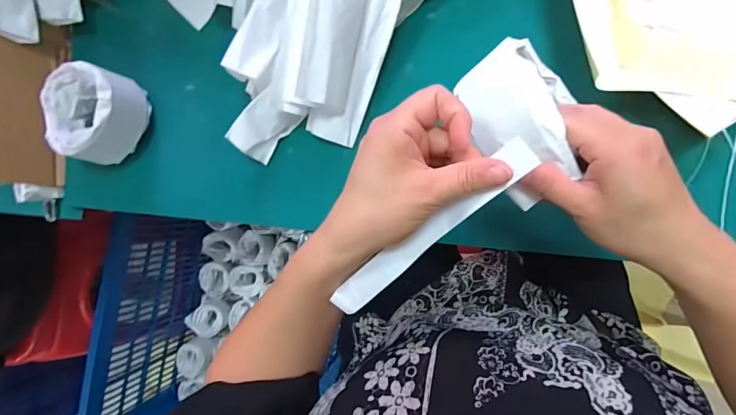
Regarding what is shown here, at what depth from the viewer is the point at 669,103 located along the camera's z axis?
304mm

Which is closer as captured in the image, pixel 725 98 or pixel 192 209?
pixel 725 98

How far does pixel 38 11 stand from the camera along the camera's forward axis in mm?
442

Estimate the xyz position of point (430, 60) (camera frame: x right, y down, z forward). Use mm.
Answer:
(64, -148, 385)

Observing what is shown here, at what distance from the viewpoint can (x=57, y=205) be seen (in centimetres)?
48.5

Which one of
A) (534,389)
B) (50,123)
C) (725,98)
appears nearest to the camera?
(534,389)

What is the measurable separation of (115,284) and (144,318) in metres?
0.150

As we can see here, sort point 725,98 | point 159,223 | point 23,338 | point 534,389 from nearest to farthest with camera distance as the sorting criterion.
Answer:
1. point 534,389
2. point 725,98
3. point 23,338
4. point 159,223

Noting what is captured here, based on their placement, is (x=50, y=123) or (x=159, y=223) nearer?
(x=50, y=123)

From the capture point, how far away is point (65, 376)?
4.752ft

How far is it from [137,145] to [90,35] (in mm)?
143

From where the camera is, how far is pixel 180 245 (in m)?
1.114

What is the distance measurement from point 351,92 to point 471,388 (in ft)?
0.931

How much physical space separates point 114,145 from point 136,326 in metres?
0.715

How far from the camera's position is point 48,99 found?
1.361 feet

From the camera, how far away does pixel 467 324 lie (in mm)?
313

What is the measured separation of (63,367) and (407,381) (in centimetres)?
169.8

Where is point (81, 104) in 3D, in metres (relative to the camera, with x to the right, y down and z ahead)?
(-0.305, -0.110, 0.434)

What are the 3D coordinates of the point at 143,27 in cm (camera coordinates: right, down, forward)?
(-25.1, -20.2, 45.6)

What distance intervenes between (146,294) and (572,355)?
1.013 m

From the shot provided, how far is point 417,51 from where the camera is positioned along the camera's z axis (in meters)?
0.389

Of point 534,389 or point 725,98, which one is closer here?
point 534,389

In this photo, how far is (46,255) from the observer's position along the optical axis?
32.54 inches
